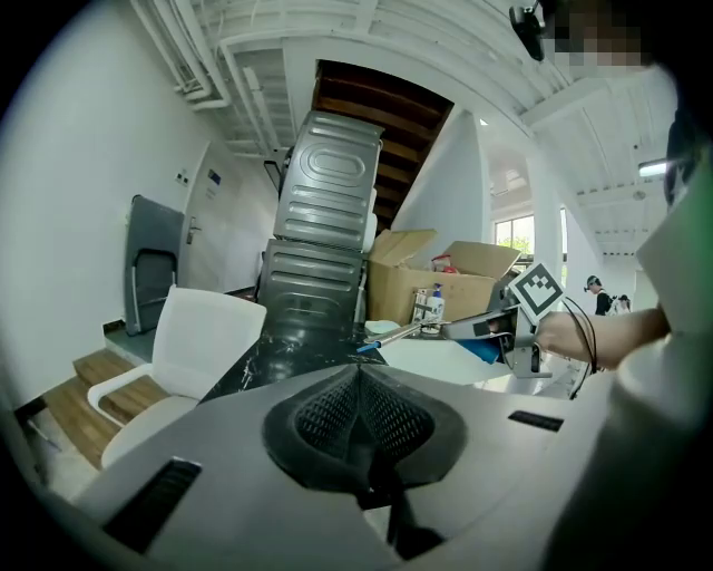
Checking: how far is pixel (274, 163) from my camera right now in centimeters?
222.4 centimeters.
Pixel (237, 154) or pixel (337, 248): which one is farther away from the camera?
Pixel (237, 154).
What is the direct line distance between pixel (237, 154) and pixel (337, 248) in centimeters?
292.4 centimeters.
